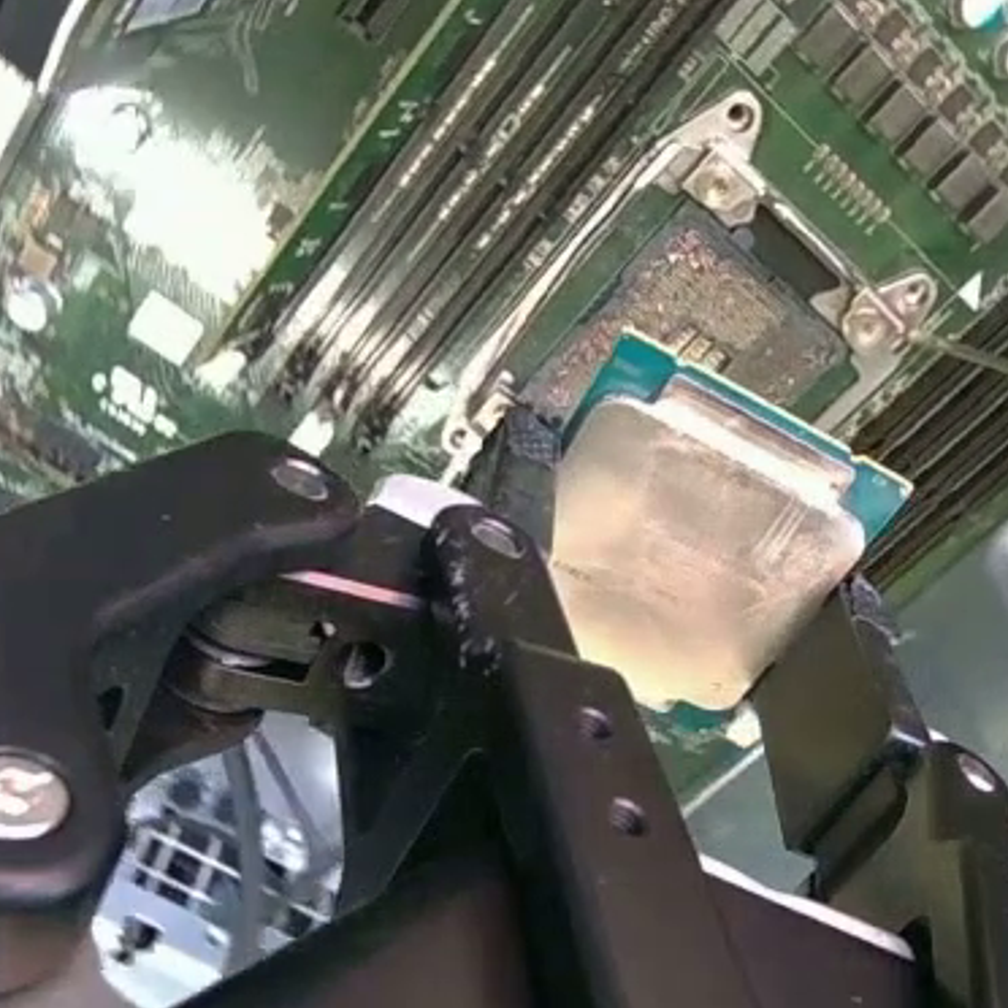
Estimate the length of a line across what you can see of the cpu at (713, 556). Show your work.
True span ≈ 4.1 cm
Edges: (556, 468), (813, 613)
Apparent span = √((813 - 556)² + (613 - 468)²) = 295 px
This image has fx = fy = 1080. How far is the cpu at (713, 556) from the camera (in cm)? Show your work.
Depth = focal length · true span / apparent span = 1080 · 4.1 / 295 = 15.0 cm
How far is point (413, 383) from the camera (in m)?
0.246
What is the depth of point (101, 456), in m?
0.257
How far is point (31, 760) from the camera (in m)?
0.064
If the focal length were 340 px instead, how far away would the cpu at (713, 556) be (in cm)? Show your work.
Depth = focal length · true span / apparent span = 340 · 4.1 / 295 = 4.7 cm
